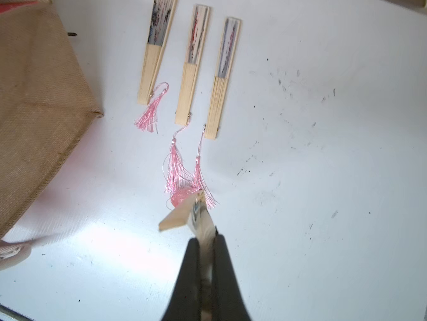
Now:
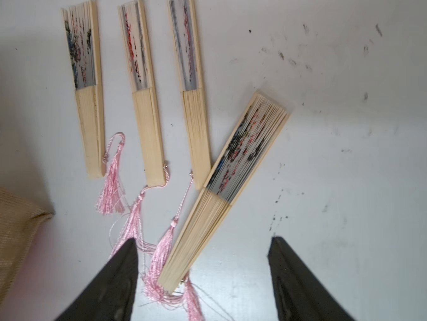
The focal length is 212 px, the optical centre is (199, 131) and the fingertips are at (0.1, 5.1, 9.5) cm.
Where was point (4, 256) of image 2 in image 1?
[75, 125]
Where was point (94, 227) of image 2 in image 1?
[129, 134]
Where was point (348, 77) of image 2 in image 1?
[309, 110]
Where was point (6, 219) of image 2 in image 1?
[82, 104]
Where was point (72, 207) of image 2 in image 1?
[117, 116]
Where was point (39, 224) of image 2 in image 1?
[95, 117]
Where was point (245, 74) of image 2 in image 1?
[255, 83]
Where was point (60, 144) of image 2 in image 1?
[123, 72]
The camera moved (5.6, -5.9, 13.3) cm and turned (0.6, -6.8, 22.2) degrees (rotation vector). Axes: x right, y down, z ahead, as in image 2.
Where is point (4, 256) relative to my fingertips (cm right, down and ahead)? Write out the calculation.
Same point in image 1: (75, 125)
Lens distortion: small
Without the rotation = (75, 125) rotated by (-0.6, 6.8, -22.2) degrees = (113, 167)
Disparity in x = 113 - 4 = 109 px
Pixels from centre = 113 - 199 = -86 px
Depth = (focal length * move right - pixels from centre * move ahead) / disparity = (212 * 5.6 - (-86) * 13.3) / 109 = (1187.2 - (-1143.8)) / 109 = 2331 / 109 = 21.4 cm
Right of the camera ~ -19.8 cm
Down from the camera ~ 11.8 cm
From the fingertips = (right, down, depth) - fingertips = (-19.8, 11.8, 21.4) - (0.1, 5.1, 9.5) = (-19.9, 6.7, 11.9) cm
Would closing now pinch that exact spot? no
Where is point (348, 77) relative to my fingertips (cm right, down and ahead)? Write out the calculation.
Same point in image 1: (309, 110)
Lens distortion: small
Without the rotation = (309, 110) rotated by (-0.6, 6.8, -22.2) degrees = (325, 63)
Disparity in x = 325 - 348 = -23 px
Pixels from centre = 325 - 199 = 126 px
Depth = (focal length * move right - pixels from centre * move ahead) / disparity = (212 * 5.6 - 126 * 13.3) / (-23) = (1187.2 - 1675.8) / (-23) = -488.6 / (-23) = 21.2 cm
Right of the camera ~ 14.8 cm
Down from the camera ~ -5.0 cm
From the fingertips = (right, down, depth) - fingertips = (14.8, -5.0, 21.2) - (0.1, 5.1, 9.5) = (14.7, -10.1, 11.7) cm
Would closing now pinch that exact spot? no
